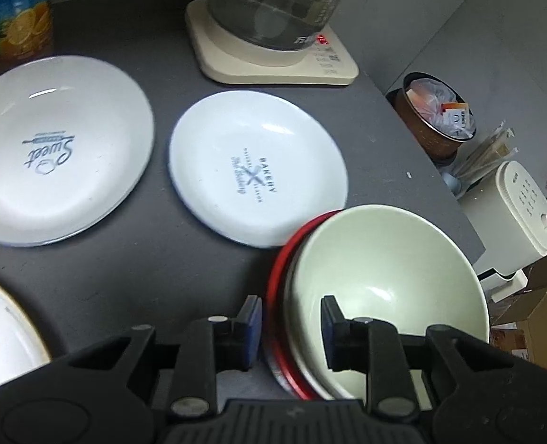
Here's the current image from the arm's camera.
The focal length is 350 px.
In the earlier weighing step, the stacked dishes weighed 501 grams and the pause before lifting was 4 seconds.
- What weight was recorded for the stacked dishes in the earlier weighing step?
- 501 grams
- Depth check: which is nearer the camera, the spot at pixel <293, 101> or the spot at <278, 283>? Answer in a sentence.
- The closer one is the spot at <278, 283>.
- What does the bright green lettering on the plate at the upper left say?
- The lettering on that plate is blue rather than green, and it reads "Sweet".
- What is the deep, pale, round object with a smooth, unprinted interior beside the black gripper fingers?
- A bowl
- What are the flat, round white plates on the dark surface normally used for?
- Serving food
